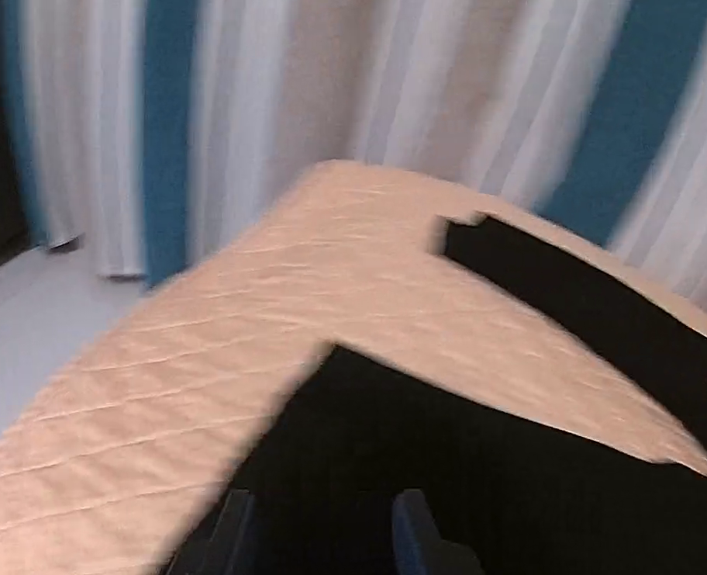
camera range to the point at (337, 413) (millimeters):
210
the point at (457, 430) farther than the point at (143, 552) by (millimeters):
73
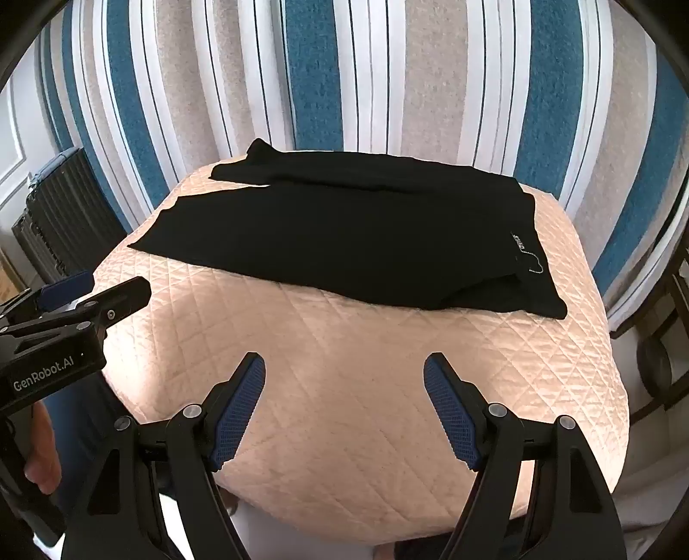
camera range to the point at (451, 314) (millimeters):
225
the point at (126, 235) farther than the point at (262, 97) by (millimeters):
475
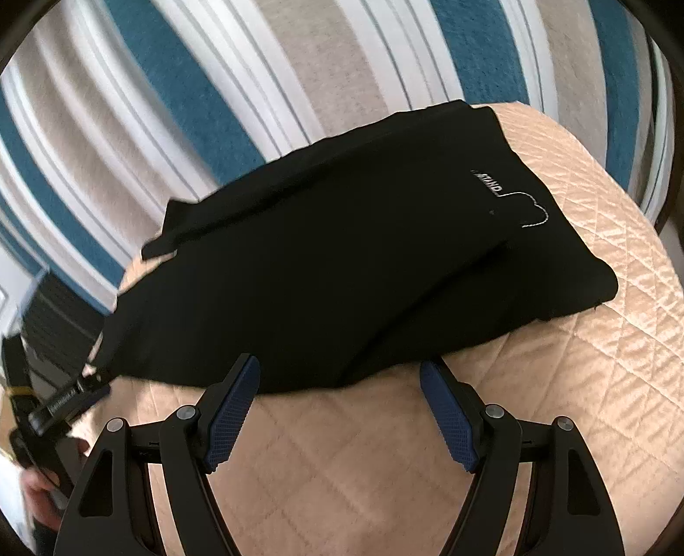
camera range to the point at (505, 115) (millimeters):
257
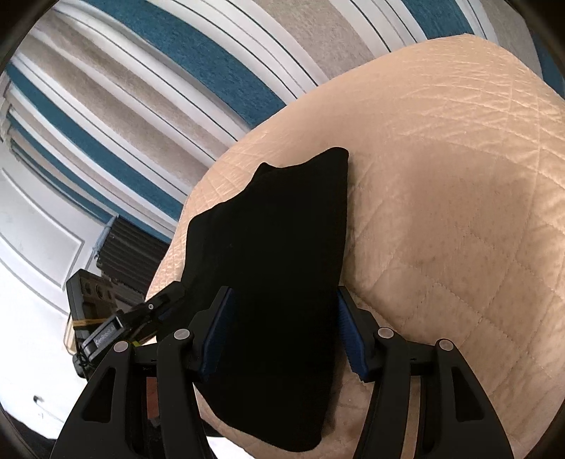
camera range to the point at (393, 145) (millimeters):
127
